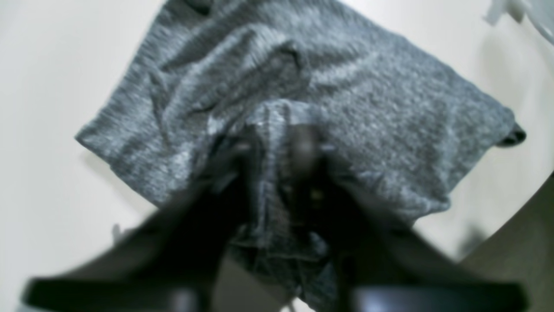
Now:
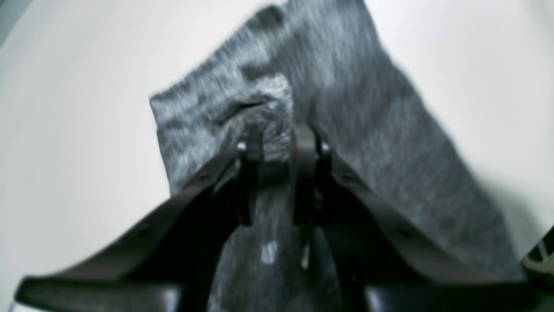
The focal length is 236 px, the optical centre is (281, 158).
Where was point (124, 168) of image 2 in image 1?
[20, 198]
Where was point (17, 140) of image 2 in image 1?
out of view
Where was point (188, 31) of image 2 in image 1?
[118, 38]
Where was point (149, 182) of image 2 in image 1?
[55, 218]
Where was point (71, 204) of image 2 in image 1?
out of view
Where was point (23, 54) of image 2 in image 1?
out of view
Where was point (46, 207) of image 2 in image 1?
out of view
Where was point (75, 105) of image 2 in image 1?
out of view
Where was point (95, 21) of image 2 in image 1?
out of view
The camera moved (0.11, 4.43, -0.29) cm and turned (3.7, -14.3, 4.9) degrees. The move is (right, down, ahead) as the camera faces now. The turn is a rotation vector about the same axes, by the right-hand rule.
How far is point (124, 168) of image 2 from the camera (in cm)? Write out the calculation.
Same point in image 1: (20, 198)
Lens distortion: too large to triangulate
Depth by eye ≈ 20.1 cm
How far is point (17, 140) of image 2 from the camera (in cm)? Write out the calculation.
Same point in image 1: out of view, so can't triangulate
Depth by eye ≈ 24.7 cm
